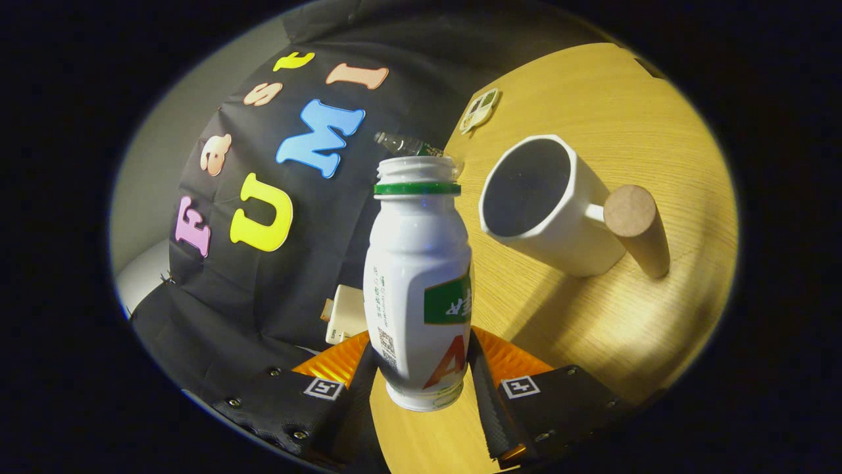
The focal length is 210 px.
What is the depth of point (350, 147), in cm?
71.1
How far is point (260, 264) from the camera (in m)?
0.667
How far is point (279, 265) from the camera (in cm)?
69.8
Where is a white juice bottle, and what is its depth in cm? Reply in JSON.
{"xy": [421, 283], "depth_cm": 8.2}
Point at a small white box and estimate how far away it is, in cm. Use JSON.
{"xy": [346, 315], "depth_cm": 46.1}
